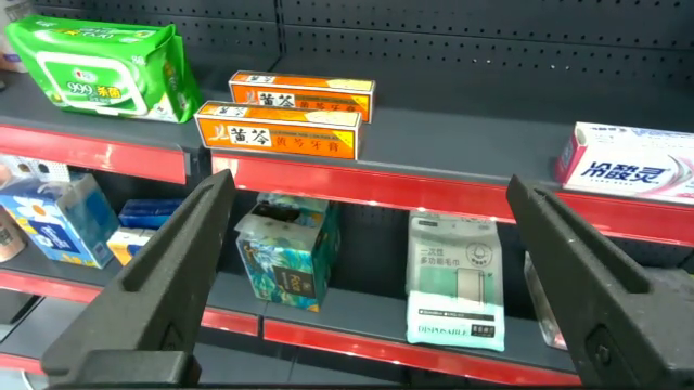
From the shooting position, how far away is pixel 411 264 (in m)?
0.683

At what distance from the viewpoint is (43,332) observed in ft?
3.654

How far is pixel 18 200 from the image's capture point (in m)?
0.672

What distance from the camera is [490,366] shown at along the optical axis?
2.053ft

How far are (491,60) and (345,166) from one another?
0.344 metres

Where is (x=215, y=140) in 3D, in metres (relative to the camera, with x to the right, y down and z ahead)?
(-0.150, -0.067, 0.406)

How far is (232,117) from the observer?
38.6cm

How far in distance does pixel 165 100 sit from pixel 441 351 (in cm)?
57.9

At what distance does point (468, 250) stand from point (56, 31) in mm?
696

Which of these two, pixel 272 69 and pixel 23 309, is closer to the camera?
pixel 272 69

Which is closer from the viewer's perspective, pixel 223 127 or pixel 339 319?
pixel 223 127

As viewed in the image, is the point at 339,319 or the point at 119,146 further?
the point at 339,319

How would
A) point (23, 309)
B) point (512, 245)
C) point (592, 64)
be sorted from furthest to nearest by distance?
1. point (23, 309)
2. point (512, 245)
3. point (592, 64)

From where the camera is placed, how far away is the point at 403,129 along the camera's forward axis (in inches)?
17.78

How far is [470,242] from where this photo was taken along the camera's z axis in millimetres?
705

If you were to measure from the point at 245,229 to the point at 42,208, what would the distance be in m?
0.414

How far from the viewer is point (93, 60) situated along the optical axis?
1.307ft

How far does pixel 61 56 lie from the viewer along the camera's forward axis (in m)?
0.405

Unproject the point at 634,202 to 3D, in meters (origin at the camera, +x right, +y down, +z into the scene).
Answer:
(0.288, 0.002, 0.359)

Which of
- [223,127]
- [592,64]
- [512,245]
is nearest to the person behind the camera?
[223,127]

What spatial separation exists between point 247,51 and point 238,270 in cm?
42.7

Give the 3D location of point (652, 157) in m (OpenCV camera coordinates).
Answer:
(0.280, -0.039, 0.330)

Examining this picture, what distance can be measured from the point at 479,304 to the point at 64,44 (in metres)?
0.701
